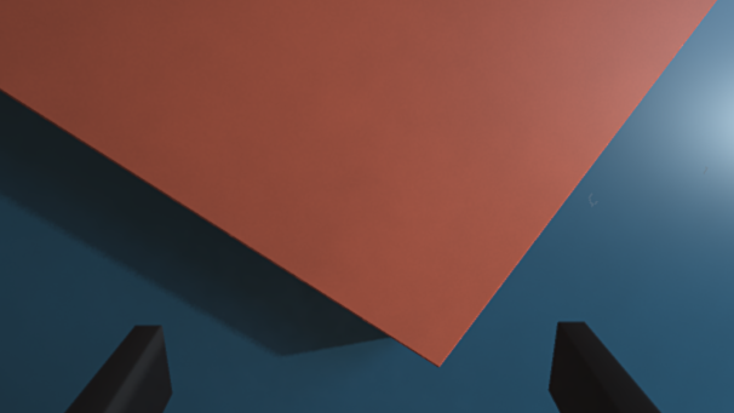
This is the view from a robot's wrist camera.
<question>How far away from the fingertips is the box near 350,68, in meters?</question>
<answer>0.084 metres</answer>
<question>What's the vertical misalignment between the gripper heading and pixel 729,156, seen in the wrist cam, in meters?</question>
<answer>up by 0.017 metres</answer>
<question>Where does pixel 628,237 sit, left or right, with respect to the gripper?</question>
<answer>right</answer>
